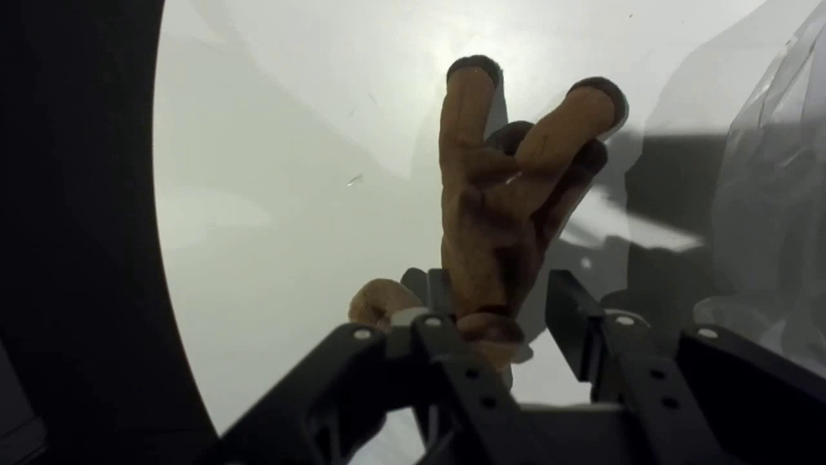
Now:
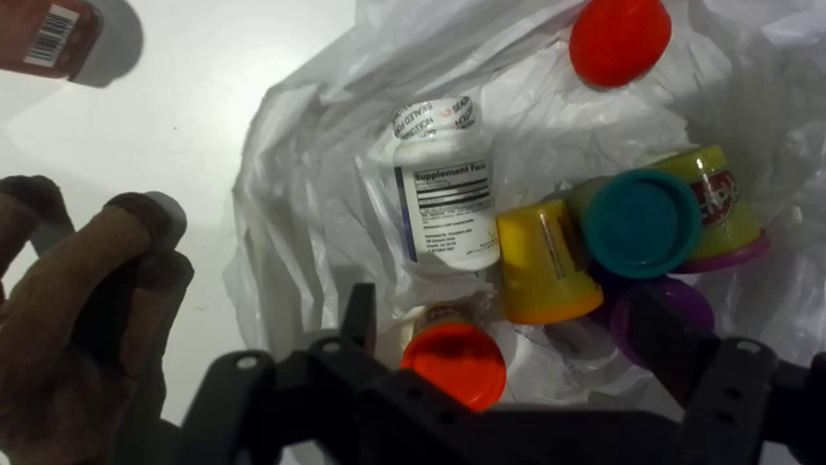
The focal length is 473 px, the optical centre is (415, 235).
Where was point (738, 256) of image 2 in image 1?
out of view
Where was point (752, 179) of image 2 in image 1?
out of view
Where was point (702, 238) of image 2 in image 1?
out of view
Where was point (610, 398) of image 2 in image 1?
out of view
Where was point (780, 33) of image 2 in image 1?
out of view
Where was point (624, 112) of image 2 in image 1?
out of view
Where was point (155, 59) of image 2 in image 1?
out of view
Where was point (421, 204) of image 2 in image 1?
out of view
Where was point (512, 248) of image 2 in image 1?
out of view
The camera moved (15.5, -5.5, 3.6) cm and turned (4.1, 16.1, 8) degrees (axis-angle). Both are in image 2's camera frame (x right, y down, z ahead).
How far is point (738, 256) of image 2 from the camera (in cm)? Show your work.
Match in image 1: out of view, so can't triangulate
Depth by eye ~ 22.2 cm
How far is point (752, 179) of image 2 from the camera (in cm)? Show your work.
Match in image 1: out of view, so can't triangulate
Depth by eye ~ 23.8 cm
